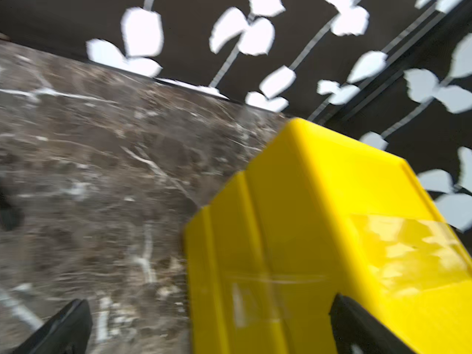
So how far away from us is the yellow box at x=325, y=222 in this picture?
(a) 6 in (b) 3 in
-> (a) 6 in
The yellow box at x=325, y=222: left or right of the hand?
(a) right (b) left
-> (a) right
